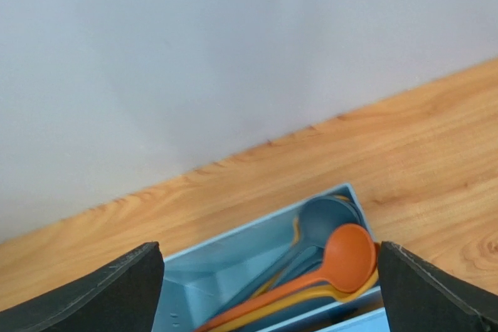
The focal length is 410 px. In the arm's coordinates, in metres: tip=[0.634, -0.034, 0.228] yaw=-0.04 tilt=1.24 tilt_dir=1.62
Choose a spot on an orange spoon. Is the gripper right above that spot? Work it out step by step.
Orange spoon: pixel (349, 257)
Going straight down, the gripper lands at: (319, 297)
Gap right in the picture ≈ 0.022 m
Gap up in the picture ≈ 0.023 m
Picture right, in the arm's axes = (cos(yaw), sin(yaw)) = (cos(-0.04), sin(-0.04)) = (0.999, -0.040)
Picture up, in the arm's axes = (-sin(yaw), cos(yaw)) = (0.040, 0.999)
Move = gap right × picture right + gap up × picture up = 0.022 × (0.999, -0.040) + 0.023 × (0.040, 0.999) = (0.023, 0.022) m
Goal = tip + move = (0.634, -0.034) + (0.023, 0.022) = (0.657, -0.012) m
Distance to move = √(0.023² + 0.022²) = 0.032 m
Lined up (within 0.02 m)? 0.032 ≥ 0.02, so no
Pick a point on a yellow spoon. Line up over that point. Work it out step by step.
Yellow spoon: pixel (321, 291)
Going straight down, the gripper lands at: (319, 297)
Gap right in the picture ≈ 0.002 m
Gap up in the picture ≈ 0.003 m
Picture right, in the arm's axes = (cos(yaw), sin(yaw)) = (cos(-0.04), sin(-0.04)) = (0.999, -0.040)
Picture up, in the arm's axes = (-sin(yaw), cos(yaw)) = (0.040, 0.999)
Move = gap right × picture right + gap up × picture up = 0.002 × (0.999, -0.040) + 0.003 × (0.040, 0.999) = (0.002, 0.003) m
Goal = tip + move = (0.634, -0.034) + (0.002, 0.003) = (0.636, -0.031) m
Distance to move = √(0.002² + 0.003²) = 0.004 m
Lined up already (within 0.02 m)? 0.004 < 0.02, so yes
